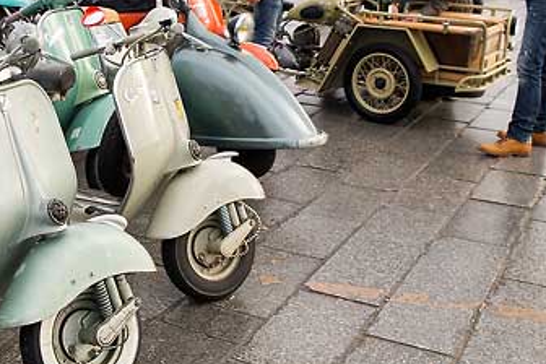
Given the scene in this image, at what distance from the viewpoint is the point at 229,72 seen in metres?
4.26

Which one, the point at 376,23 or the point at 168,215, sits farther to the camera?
the point at 376,23

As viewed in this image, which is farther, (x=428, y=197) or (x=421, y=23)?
(x=421, y=23)

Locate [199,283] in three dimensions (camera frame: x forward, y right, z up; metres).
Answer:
(3.50, -0.28, -0.38)

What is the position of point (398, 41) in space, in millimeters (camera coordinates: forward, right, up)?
(6543, 875, 987)

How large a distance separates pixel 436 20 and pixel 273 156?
223 cm

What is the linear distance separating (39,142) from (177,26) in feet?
3.59

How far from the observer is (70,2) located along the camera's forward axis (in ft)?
15.4

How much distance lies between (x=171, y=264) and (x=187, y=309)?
0.20m

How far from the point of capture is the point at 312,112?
687cm

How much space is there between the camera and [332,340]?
11.0 ft

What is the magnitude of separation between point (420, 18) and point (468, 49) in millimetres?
430

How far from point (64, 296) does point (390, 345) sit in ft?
4.21

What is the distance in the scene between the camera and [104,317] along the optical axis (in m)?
2.77

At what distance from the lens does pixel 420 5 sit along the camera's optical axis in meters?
7.33

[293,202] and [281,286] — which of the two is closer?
[281,286]

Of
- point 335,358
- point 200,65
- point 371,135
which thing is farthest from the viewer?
point 371,135

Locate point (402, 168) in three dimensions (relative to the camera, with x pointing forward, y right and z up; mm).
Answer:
(5607, 755, 89)

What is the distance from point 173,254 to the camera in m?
3.44

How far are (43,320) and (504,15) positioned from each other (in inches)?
207

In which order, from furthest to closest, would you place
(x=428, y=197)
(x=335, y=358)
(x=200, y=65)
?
(x=428, y=197)
(x=200, y=65)
(x=335, y=358)

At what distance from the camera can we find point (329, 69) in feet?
22.3

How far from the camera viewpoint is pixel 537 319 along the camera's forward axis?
12.1ft
